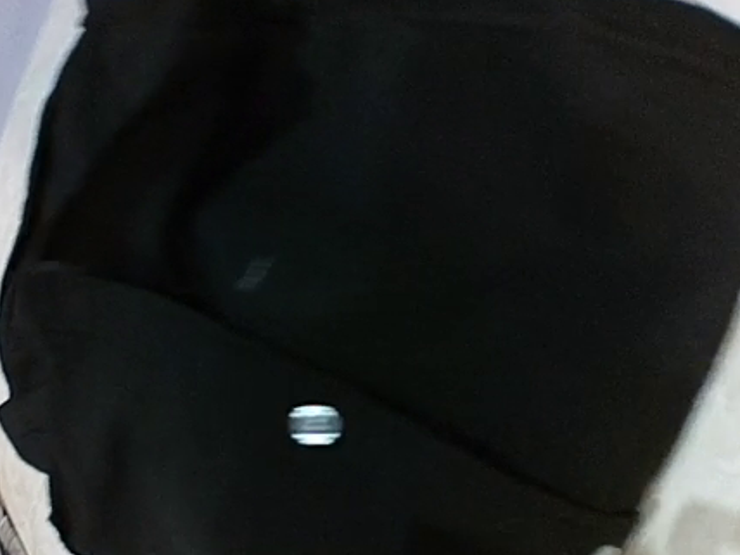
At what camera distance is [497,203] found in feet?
0.56

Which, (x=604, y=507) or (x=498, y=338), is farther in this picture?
(x=498, y=338)

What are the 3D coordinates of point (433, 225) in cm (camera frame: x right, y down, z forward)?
(1.9, -1.6, 17.5)

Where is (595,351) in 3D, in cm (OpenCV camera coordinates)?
(6.1, 1.9, 14.9)

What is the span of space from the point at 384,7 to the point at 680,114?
105 mm

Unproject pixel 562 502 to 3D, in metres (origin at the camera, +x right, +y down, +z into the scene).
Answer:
(0.050, 0.057, 0.138)

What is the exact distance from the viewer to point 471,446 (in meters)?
0.15

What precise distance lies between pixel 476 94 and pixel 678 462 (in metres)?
0.12

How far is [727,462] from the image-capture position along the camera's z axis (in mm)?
137

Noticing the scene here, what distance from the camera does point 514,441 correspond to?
0.15m

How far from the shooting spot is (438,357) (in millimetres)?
164

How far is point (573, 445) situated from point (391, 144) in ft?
0.35

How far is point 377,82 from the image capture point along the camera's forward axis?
0.19 metres

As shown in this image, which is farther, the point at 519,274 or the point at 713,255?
the point at 519,274

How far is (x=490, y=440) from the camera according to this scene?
151 millimetres

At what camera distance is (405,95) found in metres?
0.19

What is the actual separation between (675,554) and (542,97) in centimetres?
14.0

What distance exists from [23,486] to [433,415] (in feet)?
1.17

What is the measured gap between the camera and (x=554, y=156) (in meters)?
0.16

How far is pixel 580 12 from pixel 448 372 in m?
0.11
